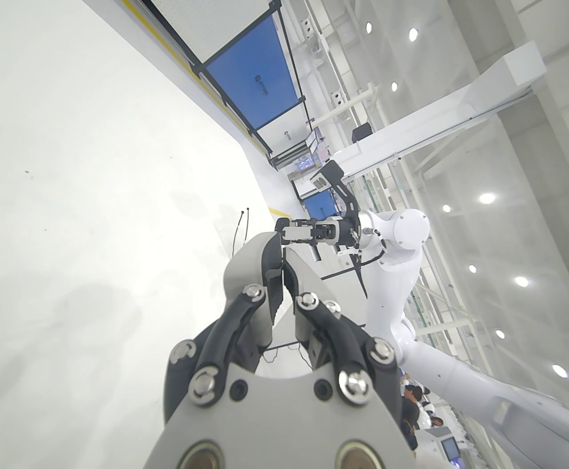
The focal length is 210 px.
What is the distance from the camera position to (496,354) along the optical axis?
3626 mm

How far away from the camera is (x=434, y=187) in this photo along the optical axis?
4.014m

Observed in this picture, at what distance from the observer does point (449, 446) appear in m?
1.816

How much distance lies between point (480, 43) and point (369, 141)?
1.613 meters

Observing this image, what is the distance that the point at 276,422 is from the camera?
0.182 feet

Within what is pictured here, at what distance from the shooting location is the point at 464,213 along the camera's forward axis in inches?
136.94

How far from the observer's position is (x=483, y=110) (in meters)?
2.304

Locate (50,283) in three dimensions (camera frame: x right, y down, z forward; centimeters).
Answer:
(-17.4, 2.6, 14.7)

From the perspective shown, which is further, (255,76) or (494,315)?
(494,315)

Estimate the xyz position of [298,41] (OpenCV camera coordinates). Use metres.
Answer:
(0.383, -4.238, 4.034)

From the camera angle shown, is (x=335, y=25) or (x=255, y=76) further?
(x=335, y=25)

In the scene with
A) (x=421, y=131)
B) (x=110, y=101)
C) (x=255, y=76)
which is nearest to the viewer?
(x=110, y=101)

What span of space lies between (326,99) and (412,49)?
1.632 metres

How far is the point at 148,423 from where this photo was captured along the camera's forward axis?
17.0 centimetres

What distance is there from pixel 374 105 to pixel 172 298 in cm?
544.0

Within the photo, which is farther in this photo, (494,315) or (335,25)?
(335,25)

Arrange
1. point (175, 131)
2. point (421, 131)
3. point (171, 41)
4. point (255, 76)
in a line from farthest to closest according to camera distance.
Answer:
point (421, 131) → point (255, 76) → point (171, 41) → point (175, 131)

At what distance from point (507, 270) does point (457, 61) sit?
3.065m

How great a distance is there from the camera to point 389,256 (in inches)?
14.96

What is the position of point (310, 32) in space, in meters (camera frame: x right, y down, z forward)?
(0.597, -4.332, 3.928)

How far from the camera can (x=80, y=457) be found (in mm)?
123

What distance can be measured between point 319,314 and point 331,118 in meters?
5.436

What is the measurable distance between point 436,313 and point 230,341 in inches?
224.02
